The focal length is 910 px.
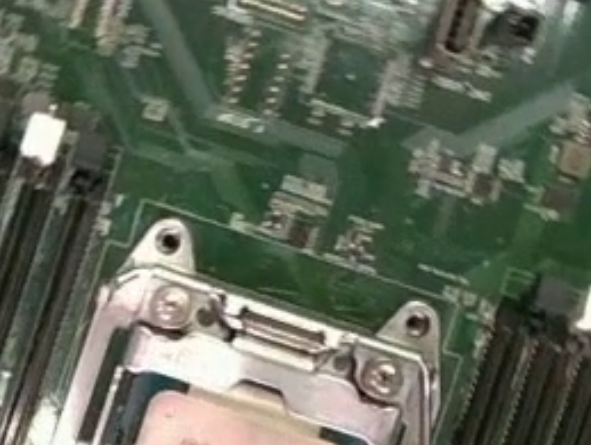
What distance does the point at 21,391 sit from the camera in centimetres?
18.8

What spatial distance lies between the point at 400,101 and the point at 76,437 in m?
0.099

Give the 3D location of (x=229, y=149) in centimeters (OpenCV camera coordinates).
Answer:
(-1.4, -1.6, 19.3)

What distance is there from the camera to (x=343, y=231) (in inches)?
7.70

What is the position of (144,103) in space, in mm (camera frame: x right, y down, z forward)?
(-32, -25, 191)

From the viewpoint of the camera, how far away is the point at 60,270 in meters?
0.188

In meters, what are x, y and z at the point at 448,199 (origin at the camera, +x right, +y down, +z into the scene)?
(0.032, -0.005, 0.198)

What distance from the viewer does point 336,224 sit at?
0.196 metres

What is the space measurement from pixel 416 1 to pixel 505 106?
0.030 meters

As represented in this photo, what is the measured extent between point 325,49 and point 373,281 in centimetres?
5.1

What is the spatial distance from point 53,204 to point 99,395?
1.63 inches

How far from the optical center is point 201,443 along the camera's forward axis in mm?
185

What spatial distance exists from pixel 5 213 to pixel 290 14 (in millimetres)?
74

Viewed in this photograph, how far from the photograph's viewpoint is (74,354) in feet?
0.617

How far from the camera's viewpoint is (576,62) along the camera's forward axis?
0.658 ft

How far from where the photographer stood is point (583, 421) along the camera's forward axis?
0.198 m

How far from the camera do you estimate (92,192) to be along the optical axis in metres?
0.185

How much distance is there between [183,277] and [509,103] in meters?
0.079
